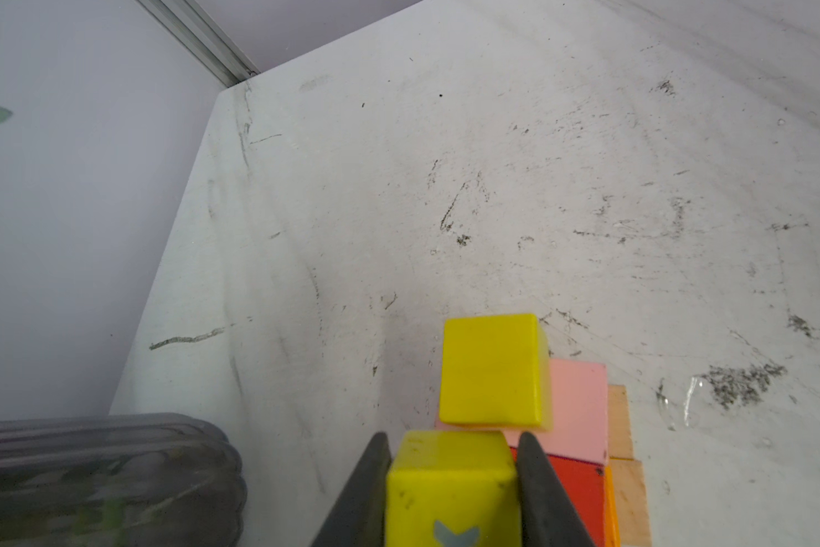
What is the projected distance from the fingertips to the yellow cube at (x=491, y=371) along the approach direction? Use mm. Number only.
21
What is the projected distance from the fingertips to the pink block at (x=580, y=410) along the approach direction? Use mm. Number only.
26
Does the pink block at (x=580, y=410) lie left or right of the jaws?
right
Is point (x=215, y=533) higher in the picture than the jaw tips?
no
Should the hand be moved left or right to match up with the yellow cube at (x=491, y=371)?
right
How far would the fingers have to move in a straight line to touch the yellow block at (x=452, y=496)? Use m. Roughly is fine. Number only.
0.02
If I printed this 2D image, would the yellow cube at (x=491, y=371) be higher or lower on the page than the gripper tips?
higher
